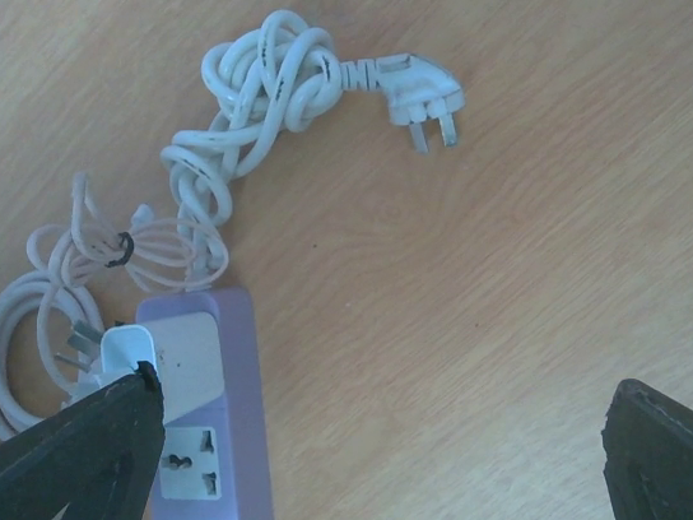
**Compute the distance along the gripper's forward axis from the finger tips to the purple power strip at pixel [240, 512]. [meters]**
0.077m.

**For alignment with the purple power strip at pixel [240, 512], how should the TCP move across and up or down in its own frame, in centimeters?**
6.6cm left / 14.6cm down.

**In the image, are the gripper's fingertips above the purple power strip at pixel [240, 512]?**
Yes.

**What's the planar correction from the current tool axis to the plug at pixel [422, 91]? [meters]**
0.016m right / 0.031m up.

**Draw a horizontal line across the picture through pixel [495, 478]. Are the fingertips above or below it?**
Above.

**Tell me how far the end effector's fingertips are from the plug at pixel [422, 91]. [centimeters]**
15.2cm.

